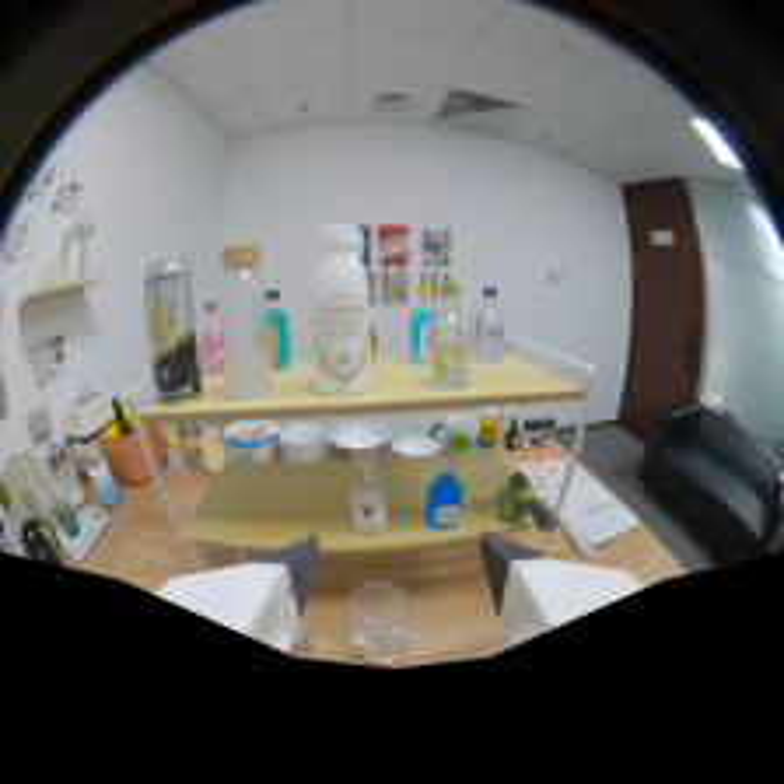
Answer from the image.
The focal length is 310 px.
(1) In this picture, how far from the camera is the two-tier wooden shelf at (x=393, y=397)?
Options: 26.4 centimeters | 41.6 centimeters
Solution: 26.4 centimeters
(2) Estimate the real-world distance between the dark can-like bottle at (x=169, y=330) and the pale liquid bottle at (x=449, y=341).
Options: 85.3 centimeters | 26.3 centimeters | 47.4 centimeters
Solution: 26.3 centimeters
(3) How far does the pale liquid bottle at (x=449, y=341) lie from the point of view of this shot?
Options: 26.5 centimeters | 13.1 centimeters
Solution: 26.5 centimeters
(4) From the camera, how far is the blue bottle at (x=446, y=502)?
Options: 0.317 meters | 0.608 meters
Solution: 0.317 meters
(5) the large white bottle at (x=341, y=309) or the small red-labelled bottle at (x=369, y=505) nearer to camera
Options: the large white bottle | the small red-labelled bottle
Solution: the large white bottle
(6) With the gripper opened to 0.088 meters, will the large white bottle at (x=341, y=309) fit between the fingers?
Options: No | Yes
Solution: Yes
